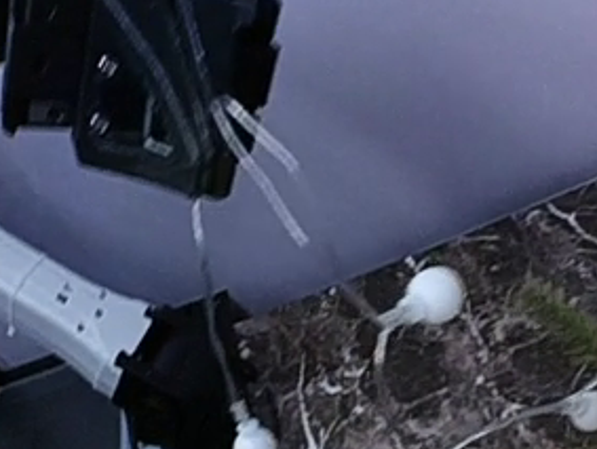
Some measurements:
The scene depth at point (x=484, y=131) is 743 millimetres.
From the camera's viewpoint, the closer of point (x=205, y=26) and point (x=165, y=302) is point (x=205, y=26).
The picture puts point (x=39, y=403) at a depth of 719 millimetres.
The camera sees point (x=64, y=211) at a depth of 692 millimetres.
